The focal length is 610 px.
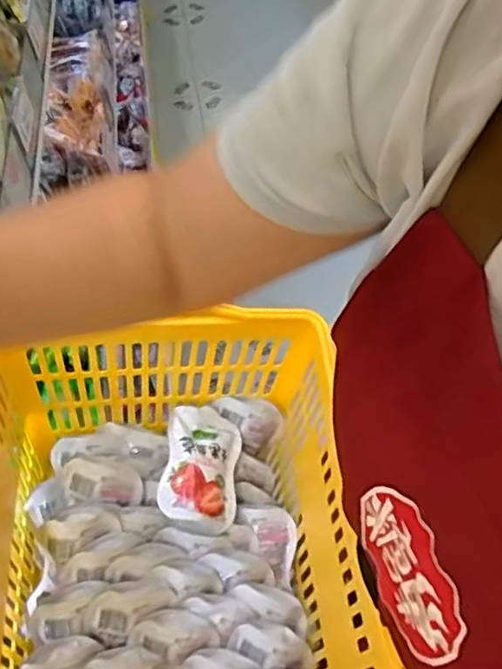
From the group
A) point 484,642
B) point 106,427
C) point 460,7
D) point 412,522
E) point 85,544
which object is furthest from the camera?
point 106,427

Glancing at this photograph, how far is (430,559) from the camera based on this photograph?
26.9 centimetres

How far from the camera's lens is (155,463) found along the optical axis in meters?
0.66

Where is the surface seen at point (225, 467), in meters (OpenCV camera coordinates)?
(-0.026, 0.133, 0.647)

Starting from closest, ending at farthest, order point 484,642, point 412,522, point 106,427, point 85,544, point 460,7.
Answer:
point 460,7 < point 484,642 < point 412,522 < point 85,544 < point 106,427

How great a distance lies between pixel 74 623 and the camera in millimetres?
558

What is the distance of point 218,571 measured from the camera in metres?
0.61

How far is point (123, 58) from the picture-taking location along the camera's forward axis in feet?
5.37

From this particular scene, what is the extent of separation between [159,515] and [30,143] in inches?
19.89

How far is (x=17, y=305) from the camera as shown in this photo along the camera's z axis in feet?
1.06

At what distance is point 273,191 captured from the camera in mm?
294

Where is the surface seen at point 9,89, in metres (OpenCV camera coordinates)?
(-0.321, -0.327, 0.778)

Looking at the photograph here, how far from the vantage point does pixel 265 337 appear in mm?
607

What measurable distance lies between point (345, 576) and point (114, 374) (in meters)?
0.28

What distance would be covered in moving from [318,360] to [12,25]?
656 millimetres

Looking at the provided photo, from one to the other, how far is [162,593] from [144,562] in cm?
3.1

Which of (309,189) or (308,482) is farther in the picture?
(308,482)

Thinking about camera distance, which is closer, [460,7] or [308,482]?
[460,7]

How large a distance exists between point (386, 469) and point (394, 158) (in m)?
0.14

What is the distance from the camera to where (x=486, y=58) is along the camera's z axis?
20.8cm

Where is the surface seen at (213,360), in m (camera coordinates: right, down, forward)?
(-0.038, 0.022, 0.624)

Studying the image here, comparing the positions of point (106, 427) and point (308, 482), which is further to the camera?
point (106, 427)

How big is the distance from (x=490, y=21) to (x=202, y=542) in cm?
52.5
